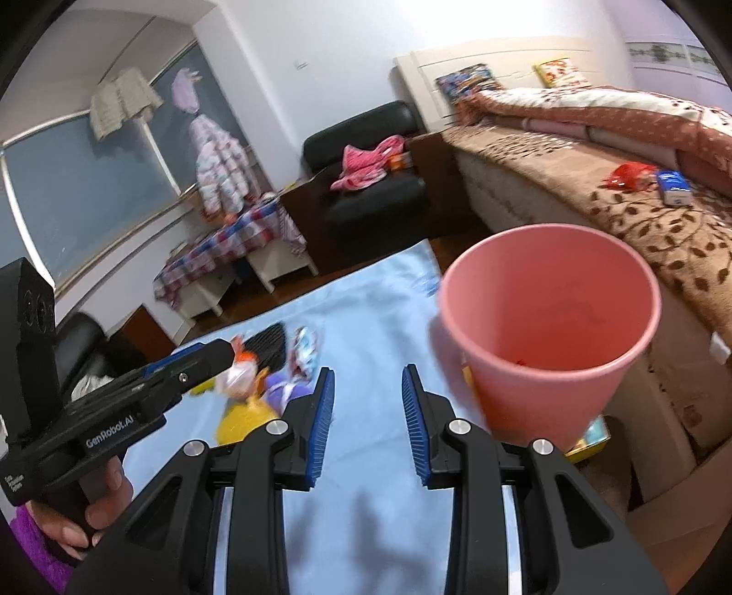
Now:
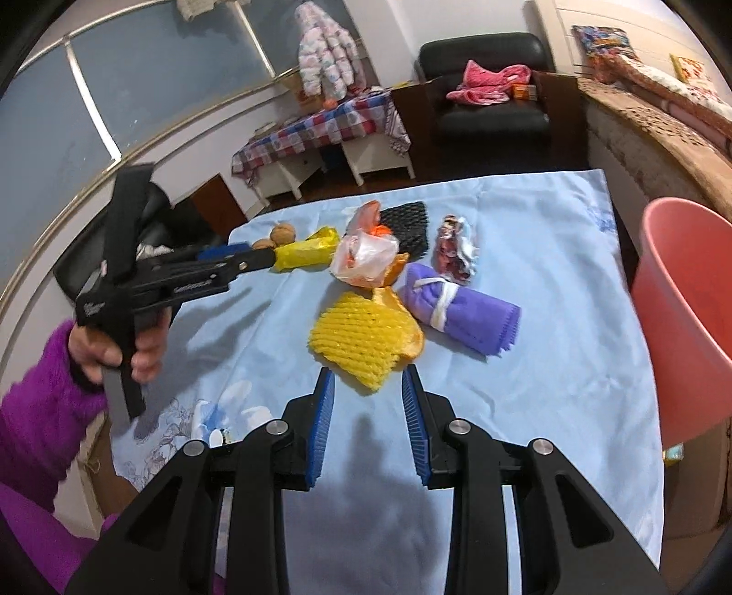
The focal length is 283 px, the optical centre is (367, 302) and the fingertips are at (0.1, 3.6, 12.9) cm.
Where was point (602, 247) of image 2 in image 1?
[416, 317]
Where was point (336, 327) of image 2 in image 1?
[228, 430]
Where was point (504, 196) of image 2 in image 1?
[341, 299]
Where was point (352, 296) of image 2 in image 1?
[236, 407]
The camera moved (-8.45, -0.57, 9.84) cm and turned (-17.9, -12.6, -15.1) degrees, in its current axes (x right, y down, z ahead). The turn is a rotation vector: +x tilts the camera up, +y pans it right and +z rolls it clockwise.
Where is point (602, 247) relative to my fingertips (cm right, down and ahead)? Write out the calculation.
In image 1: (416, 317)
Lens distortion: too large to triangulate
Depth by eye ≈ 18.1 cm
Right of the camera ≈ 20.7 cm
Down from the camera ≈ -4.9 cm
Offset = (right, down, depth) - fingertips = (20.7, -4.9, 18.1) - (0.1, 3.6, 12.9) = (20.6, -8.5, 5.2) cm
Would closing now pinch that exact spot? no
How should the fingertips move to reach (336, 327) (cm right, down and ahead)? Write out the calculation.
In image 1: (228, 430)
Lens distortion: too large to triangulate
Depth by eye ≈ 21.3 cm
Right of the camera = (x - centre x) × depth / focal length = (336 - 367) × 21.3 / 283 = -2.3 cm
Down from the camera = (y - centre y) × depth / focal length = (327 - 302) × 21.3 / 283 = 1.9 cm
Offset = (right, down, depth) - fingertips = (-2.3, 1.9, 21.3) - (0.1, 3.6, 12.9) = (-2.4, -1.7, 8.4) cm
Would closing now pinch that exact spot? no
